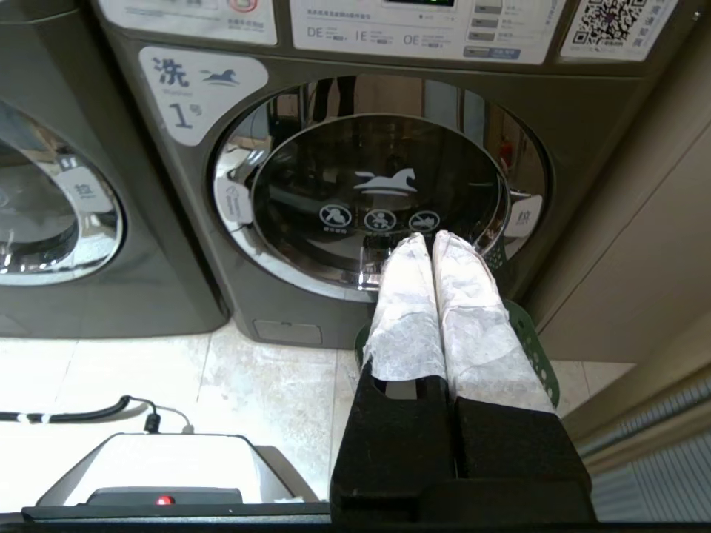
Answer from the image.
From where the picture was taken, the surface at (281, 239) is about 0.87 metres away.
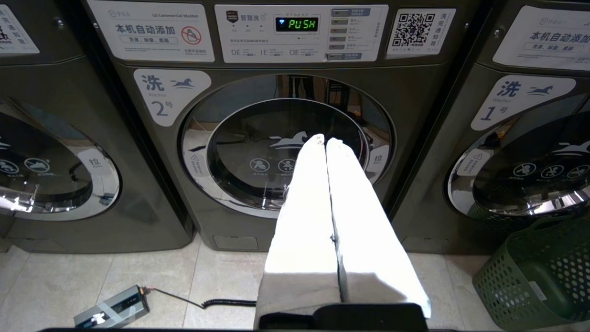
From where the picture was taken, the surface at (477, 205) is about 0.94 metres away.
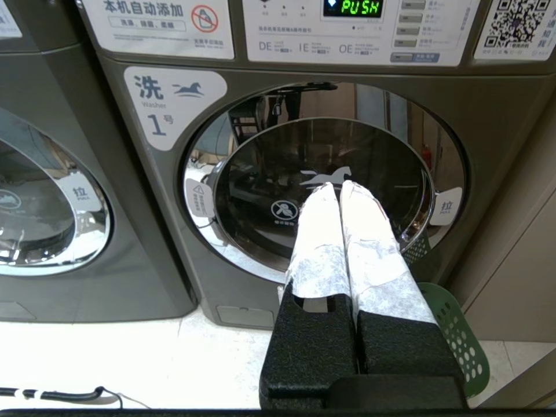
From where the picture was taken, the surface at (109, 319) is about 1.18 metres away.
